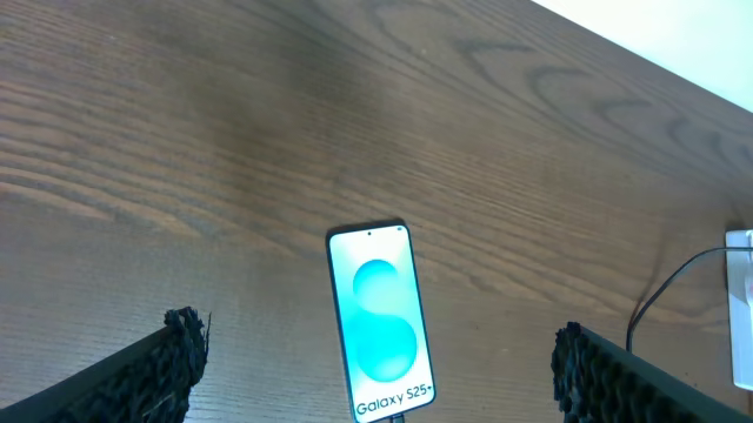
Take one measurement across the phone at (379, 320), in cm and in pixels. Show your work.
Real span ~ 7.3 cm
Endpoints: (339, 326), (421, 314)
Span in pixels = sqrt((421 - 339)**2 + (326 - 314)**2) = 83 px
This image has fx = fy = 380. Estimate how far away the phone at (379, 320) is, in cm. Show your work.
Depth = focal length * real span / span in pixels = 380 * 7.3 / 83 = 33.4 cm
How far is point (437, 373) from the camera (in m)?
0.341
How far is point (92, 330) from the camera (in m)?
0.256
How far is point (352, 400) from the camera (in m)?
0.305
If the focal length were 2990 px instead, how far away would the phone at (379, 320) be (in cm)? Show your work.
Depth = focal length * real span / span in pixels = 2990 * 7.3 / 83 = 263.0 cm
